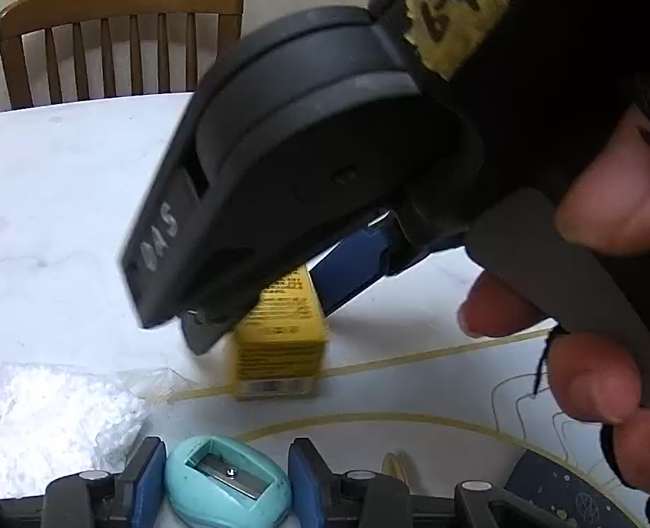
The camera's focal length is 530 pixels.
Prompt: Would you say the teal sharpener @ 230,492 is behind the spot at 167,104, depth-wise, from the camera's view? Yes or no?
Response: No

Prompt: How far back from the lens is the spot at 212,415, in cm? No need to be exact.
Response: 18 centimetres

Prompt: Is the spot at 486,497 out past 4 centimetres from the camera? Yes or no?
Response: Yes

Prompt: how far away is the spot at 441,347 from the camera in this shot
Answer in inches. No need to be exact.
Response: 9 inches

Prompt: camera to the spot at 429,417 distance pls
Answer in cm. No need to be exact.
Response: 19 centimetres

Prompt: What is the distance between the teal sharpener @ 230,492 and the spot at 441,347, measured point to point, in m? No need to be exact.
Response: 0.12 metres

